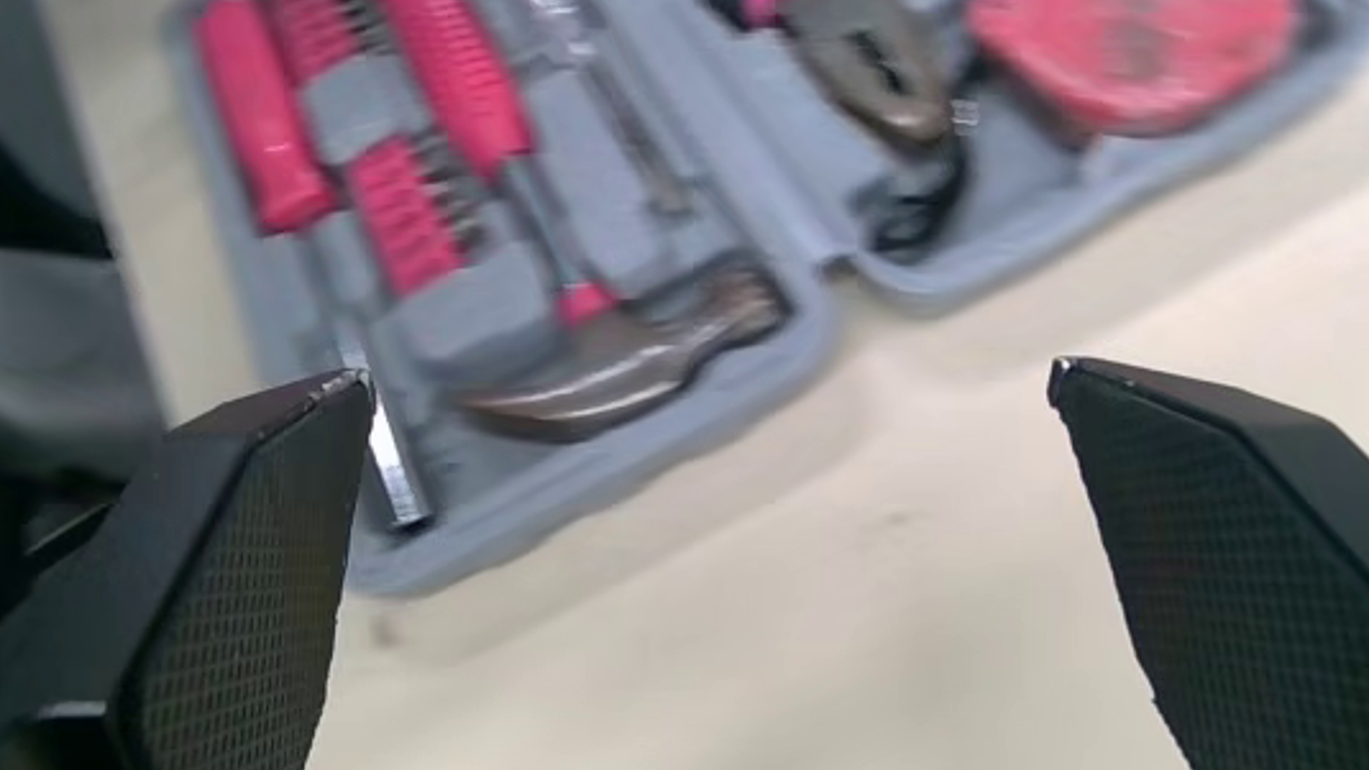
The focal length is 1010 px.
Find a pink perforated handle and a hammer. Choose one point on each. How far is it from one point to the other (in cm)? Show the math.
Pink perforated handle: pixel (257, 95), depth ≈ 27.3 cm
Hammer: pixel (630, 364), depth ≈ 21.4 cm
Difference across the image ≈ 12.2 cm
Depth difference = 27.3 - 21.4 = 5.9 cm
Distance = √(difference across the image² + depth difference²) = √(12.2² + 5.9²) = 13.6 cm
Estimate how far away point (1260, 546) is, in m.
0.07
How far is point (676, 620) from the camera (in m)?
0.20
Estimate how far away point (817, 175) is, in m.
0.22
